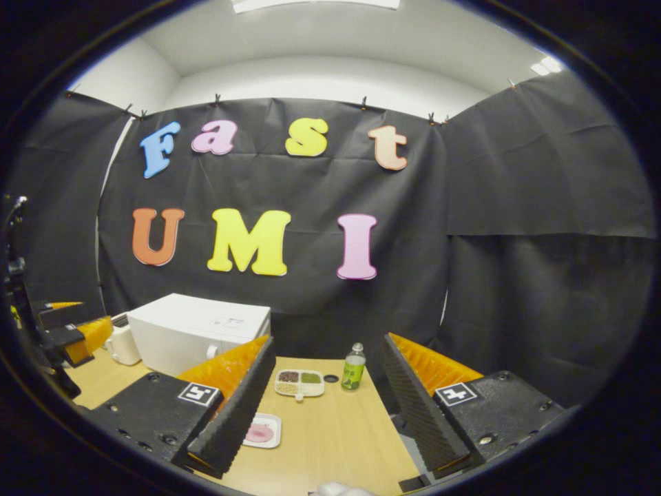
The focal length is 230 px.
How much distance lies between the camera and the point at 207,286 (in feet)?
2.757

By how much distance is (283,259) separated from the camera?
0.915 meters

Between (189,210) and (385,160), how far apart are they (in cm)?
92.7

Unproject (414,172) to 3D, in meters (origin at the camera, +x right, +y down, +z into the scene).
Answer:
(0.395, -0.400, 0.920)

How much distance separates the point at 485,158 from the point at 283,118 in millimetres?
955

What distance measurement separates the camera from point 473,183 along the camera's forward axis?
2.513ft

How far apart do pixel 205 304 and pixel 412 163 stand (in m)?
1.119

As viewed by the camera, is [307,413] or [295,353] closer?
[307,413]

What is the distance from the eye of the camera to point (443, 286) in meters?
0.944

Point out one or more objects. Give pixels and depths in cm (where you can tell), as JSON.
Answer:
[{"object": "small white square plate", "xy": [261, 430]}, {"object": "white divided tray", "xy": [299, 382], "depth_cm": 59.7}]

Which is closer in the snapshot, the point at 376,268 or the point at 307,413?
the point at 307,413

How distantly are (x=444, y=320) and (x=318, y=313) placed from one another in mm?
620

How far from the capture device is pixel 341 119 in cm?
92.4

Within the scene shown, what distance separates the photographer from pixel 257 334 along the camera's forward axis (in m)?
0.531

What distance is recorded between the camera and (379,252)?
0.932 m

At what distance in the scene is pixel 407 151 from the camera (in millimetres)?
941

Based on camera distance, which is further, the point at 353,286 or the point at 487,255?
the point at 353,286

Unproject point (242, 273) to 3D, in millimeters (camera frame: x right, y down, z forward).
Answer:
(-383, 122, 893)
